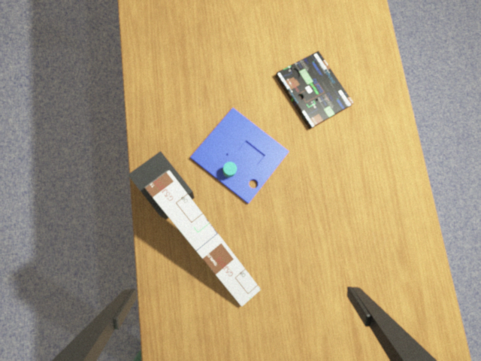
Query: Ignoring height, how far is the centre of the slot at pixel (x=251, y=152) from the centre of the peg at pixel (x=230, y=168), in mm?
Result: 56mm
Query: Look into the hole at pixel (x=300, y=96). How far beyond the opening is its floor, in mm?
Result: 8mm
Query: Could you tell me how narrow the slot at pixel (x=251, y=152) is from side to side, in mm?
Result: 25mm
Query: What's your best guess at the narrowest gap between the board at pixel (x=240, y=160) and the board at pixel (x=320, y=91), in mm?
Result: 65mm
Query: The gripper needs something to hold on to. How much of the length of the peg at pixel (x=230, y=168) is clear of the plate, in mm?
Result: 24mm
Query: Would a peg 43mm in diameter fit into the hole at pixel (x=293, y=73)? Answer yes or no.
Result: no
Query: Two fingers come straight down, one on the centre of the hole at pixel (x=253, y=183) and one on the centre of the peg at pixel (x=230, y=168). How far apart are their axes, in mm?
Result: 50mm
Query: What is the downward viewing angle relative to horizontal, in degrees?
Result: 78 deg
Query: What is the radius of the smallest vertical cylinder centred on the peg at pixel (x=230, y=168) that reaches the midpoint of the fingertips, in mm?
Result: 145mm
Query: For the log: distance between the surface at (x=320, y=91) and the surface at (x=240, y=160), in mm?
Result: 211mm
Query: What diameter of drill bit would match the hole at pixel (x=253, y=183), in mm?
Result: 18mm
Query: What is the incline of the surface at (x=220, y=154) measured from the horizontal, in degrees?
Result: 0 deg
